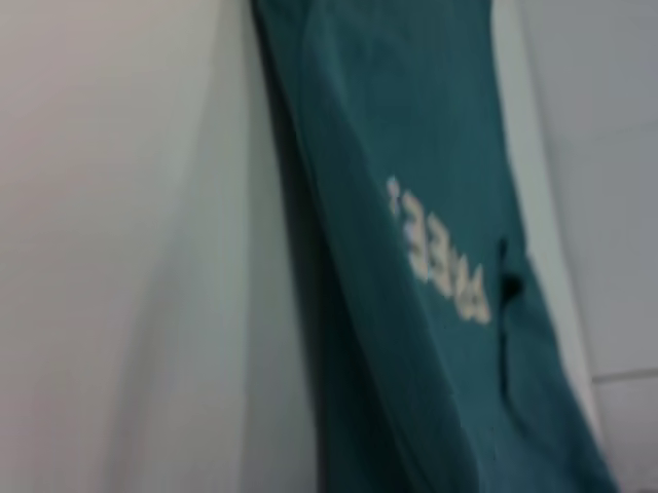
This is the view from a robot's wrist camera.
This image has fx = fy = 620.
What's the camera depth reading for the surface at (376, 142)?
37.2 cm
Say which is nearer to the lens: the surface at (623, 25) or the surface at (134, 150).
the surface at (134, 150)
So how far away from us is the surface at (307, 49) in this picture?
27.8 cm
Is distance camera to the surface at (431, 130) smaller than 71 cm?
yes
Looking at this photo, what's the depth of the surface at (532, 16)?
117.2 cm
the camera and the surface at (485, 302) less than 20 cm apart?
no
